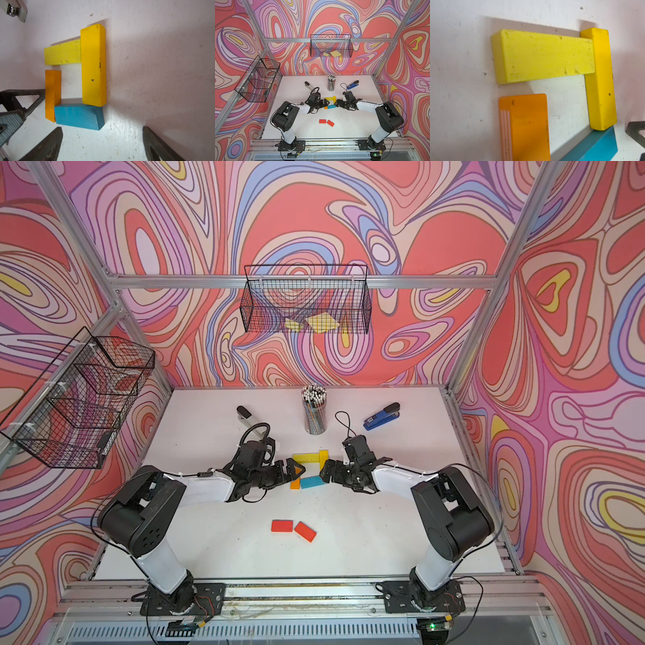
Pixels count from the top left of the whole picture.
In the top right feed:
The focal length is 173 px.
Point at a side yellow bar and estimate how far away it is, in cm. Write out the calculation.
Pixel: (599, 80)
Endpoints: (594, 28), (604, 129)
Span in pixels = √((604 - 594)² + (129 - 28)²) = 101 px
Physical span ≈ 8.9 cm
Depth = focal length × physical span / span in pixels = 173 × 8.9 / 101 = 15.2 cm
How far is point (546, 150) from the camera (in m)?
0.12
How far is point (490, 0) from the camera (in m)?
0.10
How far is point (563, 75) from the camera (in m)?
0.13
